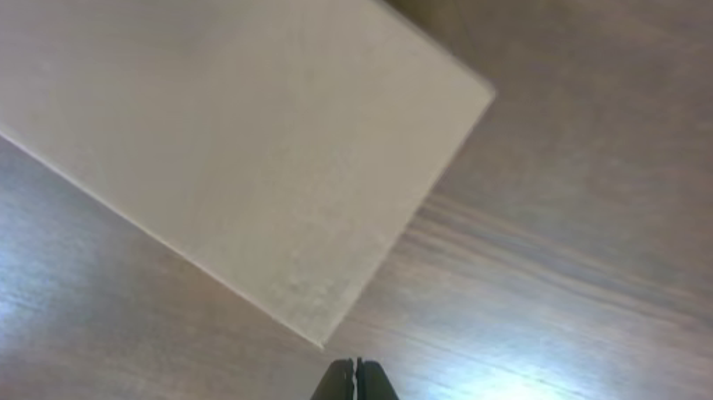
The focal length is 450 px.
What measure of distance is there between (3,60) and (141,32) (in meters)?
0.052

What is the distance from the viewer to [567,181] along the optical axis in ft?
1.020

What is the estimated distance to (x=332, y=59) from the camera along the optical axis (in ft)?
0.666

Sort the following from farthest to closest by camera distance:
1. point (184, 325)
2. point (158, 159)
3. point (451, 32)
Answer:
point (184, 325), point (451, 32), point (158, 159)

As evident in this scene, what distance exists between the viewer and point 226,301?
0.319m

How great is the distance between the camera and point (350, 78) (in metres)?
0.204

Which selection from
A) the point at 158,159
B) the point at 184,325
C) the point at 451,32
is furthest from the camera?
the point at 184,325

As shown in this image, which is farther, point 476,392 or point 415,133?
point 476,392

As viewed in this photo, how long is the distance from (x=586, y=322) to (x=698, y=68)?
0.619 feet

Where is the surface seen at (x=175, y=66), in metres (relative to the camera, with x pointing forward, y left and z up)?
(0.195, 0.077, 0.057)

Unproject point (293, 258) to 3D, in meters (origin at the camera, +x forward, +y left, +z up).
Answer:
(0.191, 0.026, -0.025)

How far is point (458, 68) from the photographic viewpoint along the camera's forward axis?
0.665 ft

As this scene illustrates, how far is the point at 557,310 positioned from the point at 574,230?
0.059m

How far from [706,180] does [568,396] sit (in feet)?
0.599

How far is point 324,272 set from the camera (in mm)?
190

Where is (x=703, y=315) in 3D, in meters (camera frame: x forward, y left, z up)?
(0.324, -0.254, -0.085)

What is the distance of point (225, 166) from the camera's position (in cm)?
19.4

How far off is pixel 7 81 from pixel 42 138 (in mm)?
25

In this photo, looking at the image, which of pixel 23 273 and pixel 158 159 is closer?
pixel 158 159

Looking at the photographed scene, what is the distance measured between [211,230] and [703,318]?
13.81 inches

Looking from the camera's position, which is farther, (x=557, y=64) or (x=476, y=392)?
(x=476, y=392)

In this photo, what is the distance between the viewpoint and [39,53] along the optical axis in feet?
0.594

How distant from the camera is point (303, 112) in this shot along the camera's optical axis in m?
0.202
